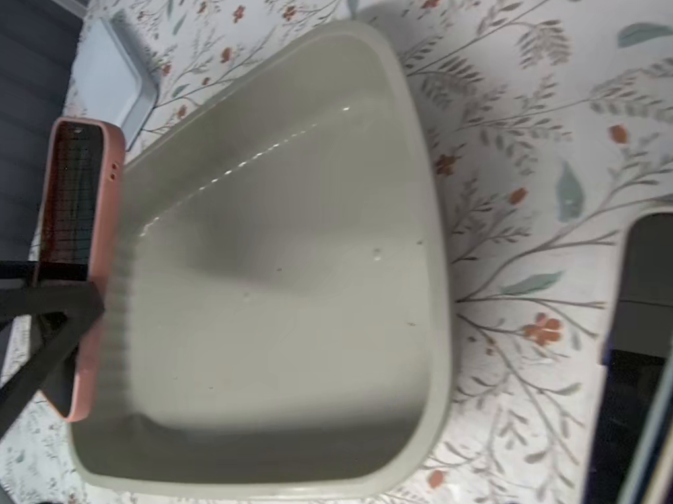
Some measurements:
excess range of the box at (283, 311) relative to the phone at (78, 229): 0.122 m
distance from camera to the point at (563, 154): 0.256 m
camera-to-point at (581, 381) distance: 0.227 m
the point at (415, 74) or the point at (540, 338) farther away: the point at (415, 74)
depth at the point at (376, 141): 0.315 m
